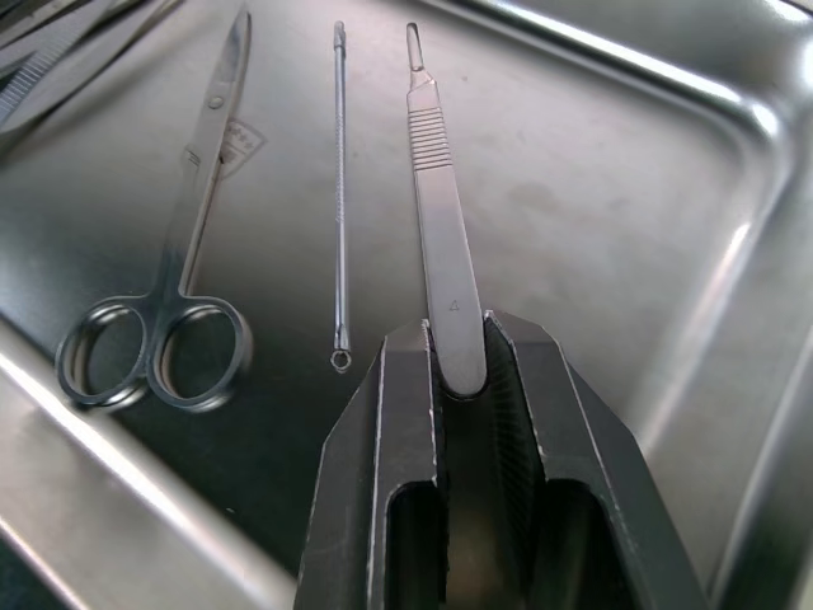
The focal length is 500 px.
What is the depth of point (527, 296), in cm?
11.9
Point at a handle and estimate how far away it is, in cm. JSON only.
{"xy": [196, 308], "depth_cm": 12.2}
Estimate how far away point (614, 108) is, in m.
0.141
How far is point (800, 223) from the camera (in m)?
0.127
